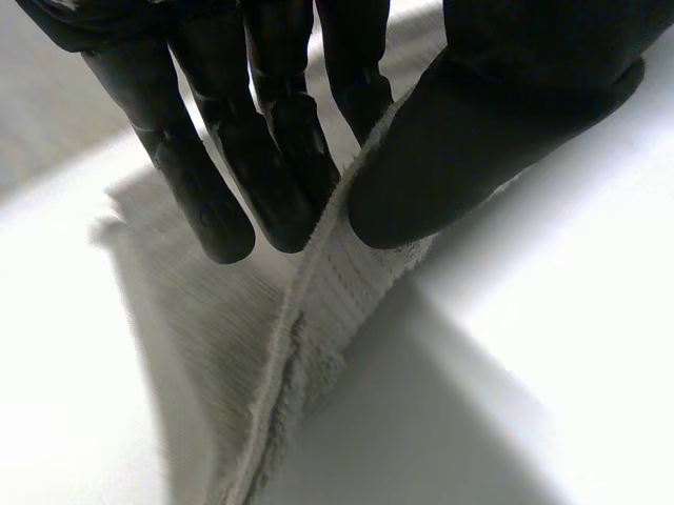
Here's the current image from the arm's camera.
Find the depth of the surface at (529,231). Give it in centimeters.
30.5 cm
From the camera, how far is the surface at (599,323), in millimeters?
256 mm
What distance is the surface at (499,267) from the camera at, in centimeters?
29.3 cm
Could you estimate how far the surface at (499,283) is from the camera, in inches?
11.3 in
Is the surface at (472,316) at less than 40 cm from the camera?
yes
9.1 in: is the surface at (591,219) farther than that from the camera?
yes
